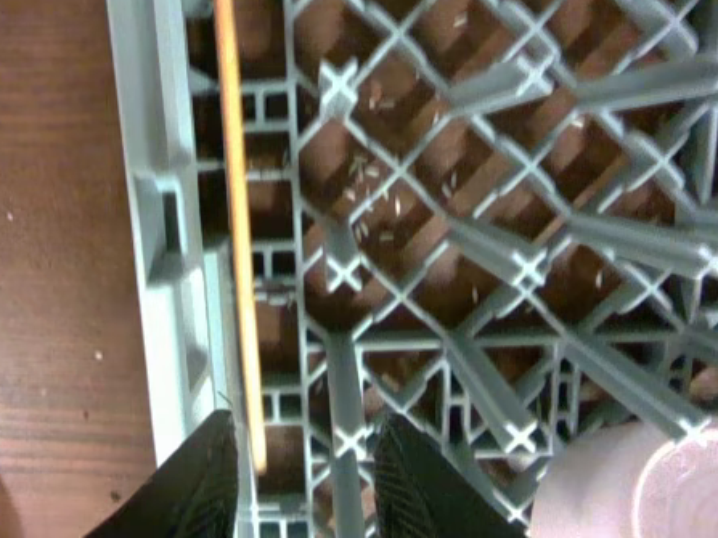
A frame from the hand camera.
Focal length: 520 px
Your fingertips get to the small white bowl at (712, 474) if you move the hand 5.7 inches to the right, 3.1 inches down and 2.4 inches forward.
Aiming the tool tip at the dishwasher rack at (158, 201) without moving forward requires 1.7 inches to the left and 0.8 inches up.
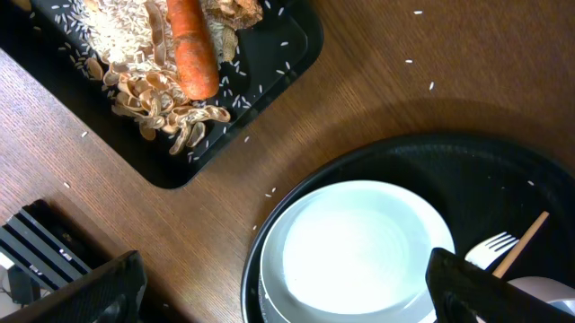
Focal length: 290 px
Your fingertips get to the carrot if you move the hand 2.8 inches to the left, 2.2 inches up and 6.4 inches forward.
